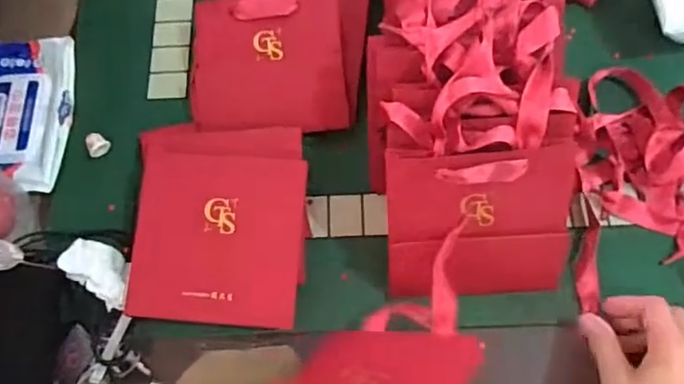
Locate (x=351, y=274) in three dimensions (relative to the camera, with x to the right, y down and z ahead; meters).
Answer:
(0.008, 0.071, 0.483)

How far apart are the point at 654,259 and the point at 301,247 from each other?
308 millimetres

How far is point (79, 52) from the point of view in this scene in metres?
0.57

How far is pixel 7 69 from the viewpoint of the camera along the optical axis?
21.76 inches

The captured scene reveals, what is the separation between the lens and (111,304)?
0.47m

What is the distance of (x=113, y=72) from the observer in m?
0.56

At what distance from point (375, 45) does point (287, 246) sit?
0.18 meters

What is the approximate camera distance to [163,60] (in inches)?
22.49

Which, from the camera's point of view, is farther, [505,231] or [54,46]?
[54,46]

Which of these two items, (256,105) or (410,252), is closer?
(410,252)

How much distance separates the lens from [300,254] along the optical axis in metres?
0.47

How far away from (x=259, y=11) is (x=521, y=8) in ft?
0.81

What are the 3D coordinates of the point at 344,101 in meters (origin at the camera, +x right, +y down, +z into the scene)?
(0.003, -0.085, 0.525)

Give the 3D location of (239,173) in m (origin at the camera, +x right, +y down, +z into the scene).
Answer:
(-0.088, -0.016, 0.481)

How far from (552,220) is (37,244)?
447mm

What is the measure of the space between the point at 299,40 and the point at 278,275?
226 millimetres

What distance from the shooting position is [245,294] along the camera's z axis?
1.498 ft

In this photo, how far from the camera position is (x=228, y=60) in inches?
21.16

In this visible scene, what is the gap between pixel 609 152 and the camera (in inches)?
19.89

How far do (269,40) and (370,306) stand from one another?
10.47 inches

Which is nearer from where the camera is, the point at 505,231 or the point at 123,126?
the point at 505,231
